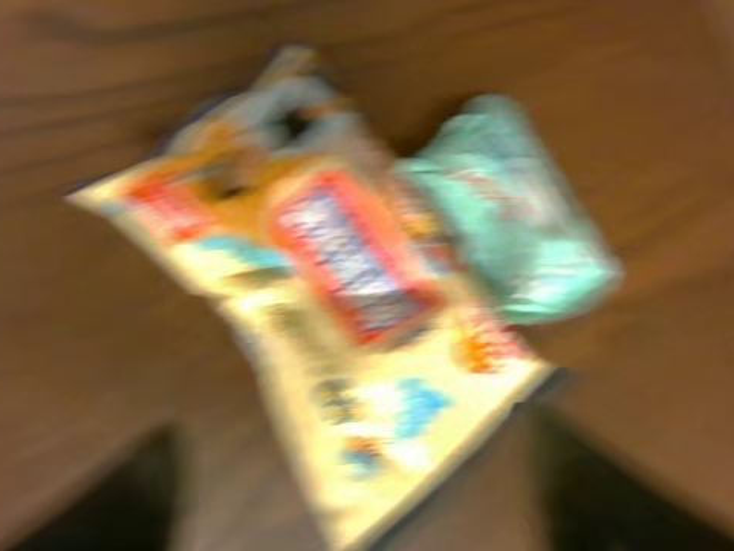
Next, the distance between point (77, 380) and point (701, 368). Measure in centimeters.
35.5 centimeters.
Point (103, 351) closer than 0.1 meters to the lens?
No.
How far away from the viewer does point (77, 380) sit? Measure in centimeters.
22.9 centimeters.
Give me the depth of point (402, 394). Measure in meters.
0.221 meters.
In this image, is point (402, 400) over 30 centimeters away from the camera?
No.
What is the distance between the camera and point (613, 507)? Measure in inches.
2.8 inches.
